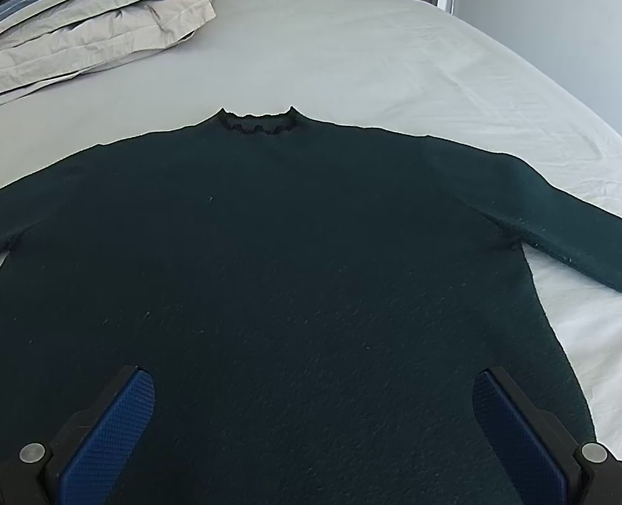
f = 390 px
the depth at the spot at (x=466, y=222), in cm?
about 36.7 cm

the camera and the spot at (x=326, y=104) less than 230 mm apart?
no

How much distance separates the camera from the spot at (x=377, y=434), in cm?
about 22.5 cm

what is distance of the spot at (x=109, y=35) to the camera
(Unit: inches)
about 25.8 in

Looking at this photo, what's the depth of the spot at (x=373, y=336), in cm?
about 27.8 cm

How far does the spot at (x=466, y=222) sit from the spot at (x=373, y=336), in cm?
about 17.0 cm

